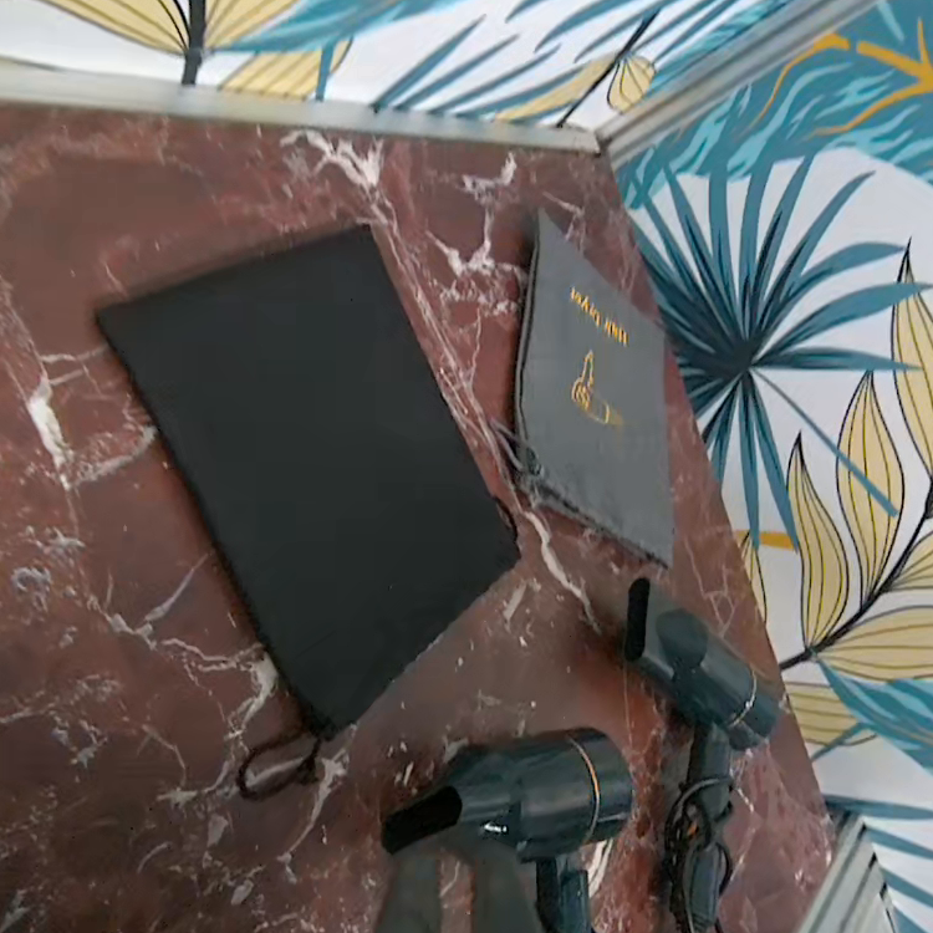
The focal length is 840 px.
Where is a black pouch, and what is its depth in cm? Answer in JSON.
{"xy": [276, 367], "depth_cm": 50.1}
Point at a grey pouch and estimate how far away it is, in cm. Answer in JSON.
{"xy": [592, 429], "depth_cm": 72.8}
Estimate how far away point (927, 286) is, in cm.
77.4
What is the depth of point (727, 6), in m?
0.755
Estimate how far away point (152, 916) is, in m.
0.379
